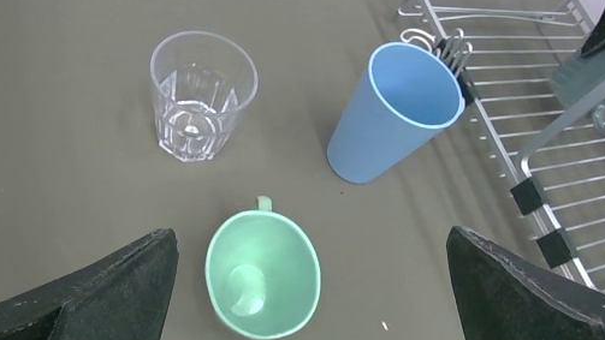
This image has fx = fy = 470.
- the teal-green mug depth along approach from fingertips (inches): 4.5
- the teal-green mug horizontal side vs hand: left
- the blue tumbler from gripper fingertips (inches): 12.6
